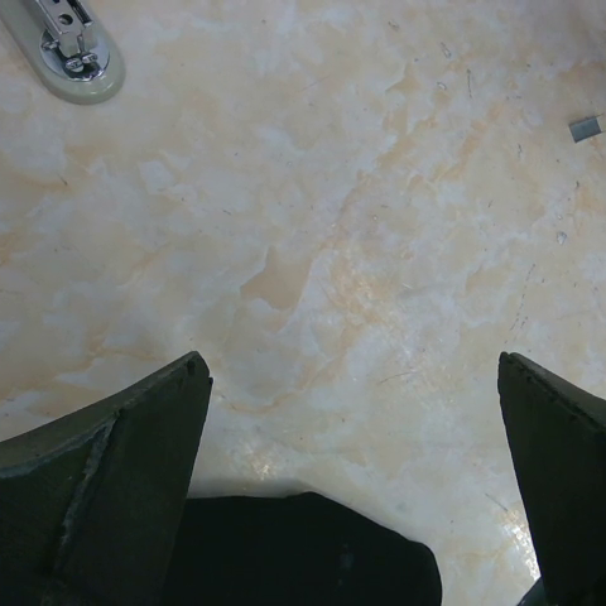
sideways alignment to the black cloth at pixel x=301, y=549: left by 2.5 cm
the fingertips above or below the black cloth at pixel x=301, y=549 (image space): above
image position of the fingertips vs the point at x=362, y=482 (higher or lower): higher
